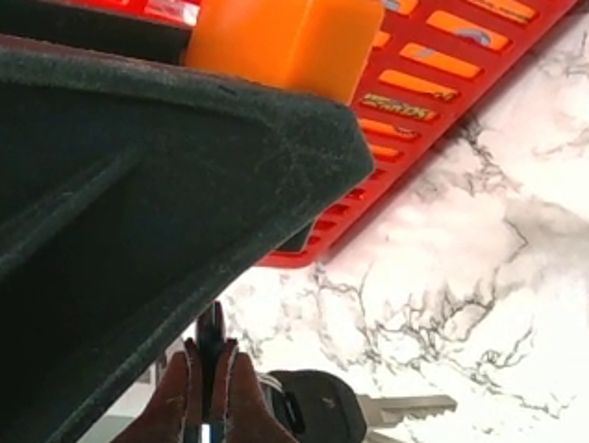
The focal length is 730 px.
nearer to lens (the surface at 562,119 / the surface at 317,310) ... the surface at 562,119
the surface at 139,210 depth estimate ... 0.10 m
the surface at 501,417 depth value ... 0.28 m
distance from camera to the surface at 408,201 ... 0.37 m
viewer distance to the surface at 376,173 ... 0.35 m
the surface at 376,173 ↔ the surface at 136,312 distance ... 0.26 m
